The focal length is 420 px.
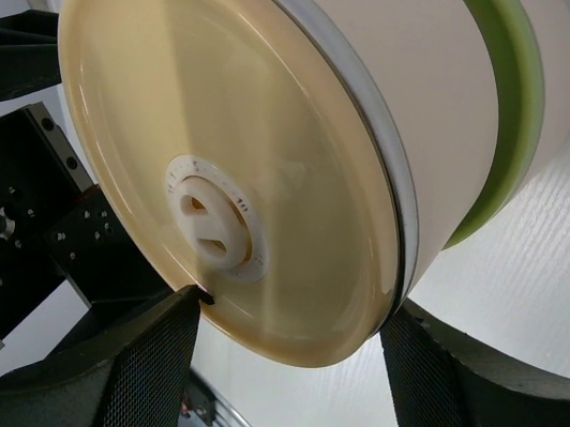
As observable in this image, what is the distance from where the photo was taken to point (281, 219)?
3.75 inches

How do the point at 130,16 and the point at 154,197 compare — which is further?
the point at 154,197

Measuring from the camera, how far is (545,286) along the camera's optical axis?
0.644 feet

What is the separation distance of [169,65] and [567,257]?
0.615 feet

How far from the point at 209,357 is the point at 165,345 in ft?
1.46

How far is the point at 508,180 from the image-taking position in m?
0.14

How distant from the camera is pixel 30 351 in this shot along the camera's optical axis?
79.1cm

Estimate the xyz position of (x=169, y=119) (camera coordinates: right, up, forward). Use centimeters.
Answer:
(-2.8, 2.3, 10.3)

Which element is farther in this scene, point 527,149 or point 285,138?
point 527,149

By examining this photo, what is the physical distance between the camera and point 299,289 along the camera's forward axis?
0.11m

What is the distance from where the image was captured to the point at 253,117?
8.2cm

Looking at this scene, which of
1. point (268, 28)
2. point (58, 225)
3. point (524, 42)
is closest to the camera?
point (268, 28)

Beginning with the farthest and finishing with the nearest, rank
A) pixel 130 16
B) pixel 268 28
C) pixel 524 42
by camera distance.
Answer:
1. pixel 524 42
2. pixel 130 16
3. pixel 268 28

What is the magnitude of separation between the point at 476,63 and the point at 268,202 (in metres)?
0.06

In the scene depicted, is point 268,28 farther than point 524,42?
No

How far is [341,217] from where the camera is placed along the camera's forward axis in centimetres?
8.2

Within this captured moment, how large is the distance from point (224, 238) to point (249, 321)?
34mm

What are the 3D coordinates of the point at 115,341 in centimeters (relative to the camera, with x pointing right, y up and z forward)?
(-3.7, -2.8, 9.1)

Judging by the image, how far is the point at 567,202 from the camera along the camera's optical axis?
17.9cm

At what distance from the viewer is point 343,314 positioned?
100 mm

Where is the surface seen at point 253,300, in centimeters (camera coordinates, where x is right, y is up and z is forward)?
(-0.9, -2.6, 12.5)

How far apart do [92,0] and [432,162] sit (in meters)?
0.08
